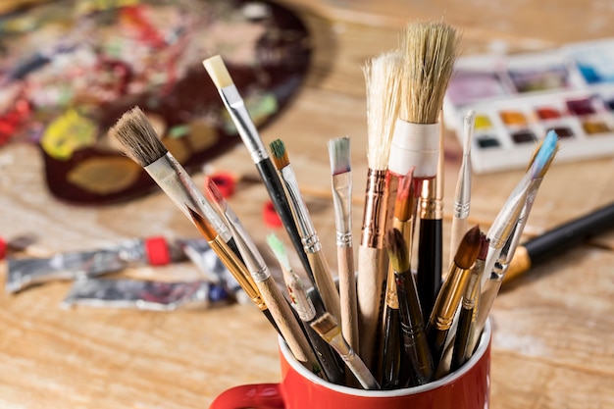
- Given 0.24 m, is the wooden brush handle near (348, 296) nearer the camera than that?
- No.
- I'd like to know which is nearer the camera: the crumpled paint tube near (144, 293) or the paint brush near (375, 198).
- The paint brush.
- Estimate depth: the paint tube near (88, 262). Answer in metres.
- 0.728 m.
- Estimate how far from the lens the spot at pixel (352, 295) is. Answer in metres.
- 0.492 m.
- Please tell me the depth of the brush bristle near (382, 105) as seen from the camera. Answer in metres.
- 0.474 m.
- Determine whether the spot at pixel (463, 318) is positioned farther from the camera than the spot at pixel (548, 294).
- No.
